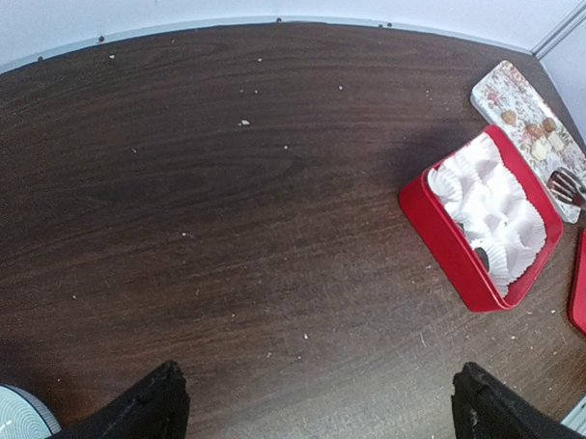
How close are the fingertips to the red box @ (x=438, y=231), distance-wise in metres?
Answer:
0.271
